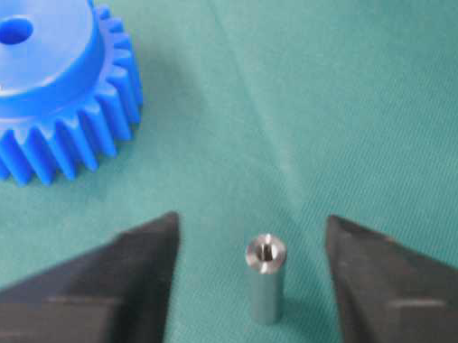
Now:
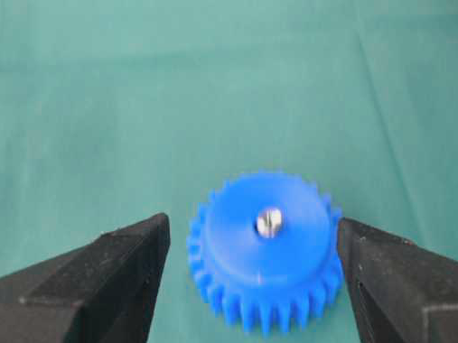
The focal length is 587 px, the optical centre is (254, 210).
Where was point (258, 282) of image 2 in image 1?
[0, 95]
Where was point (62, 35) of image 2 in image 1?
out of view
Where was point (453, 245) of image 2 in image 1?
[273, 62]
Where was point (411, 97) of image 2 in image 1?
out of view
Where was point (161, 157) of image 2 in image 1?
out of view
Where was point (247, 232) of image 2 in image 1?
out of view
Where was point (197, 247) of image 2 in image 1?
out of view
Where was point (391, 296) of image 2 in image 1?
on the gripper
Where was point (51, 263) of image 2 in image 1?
on the gripper
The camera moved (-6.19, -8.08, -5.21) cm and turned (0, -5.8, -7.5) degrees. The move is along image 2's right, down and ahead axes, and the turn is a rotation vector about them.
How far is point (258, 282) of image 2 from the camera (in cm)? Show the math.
Same point in image 1: (0, 95)
Lens distortion: small
Without the rotation = (0, 95) rotated by (0, 5.8, 7.5) degrees = (84, 72)
Shift in y = 72 - 282 = -210 px
Pixels from centre = 72 - 210 = -138 px
Depth = (focal length * move down - pixels from centre * move ahead) / shift = (587 * (-8.08) - (-138) * (-5.21)) / (-210) = (-4742.96 - 718.98) / (-210) = -5461.94 / (-210) = 26.0 cm
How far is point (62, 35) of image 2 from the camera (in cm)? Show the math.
Same point in image 1: out of view, so can't triangulate
Depth by eye ~ 39.3 cm
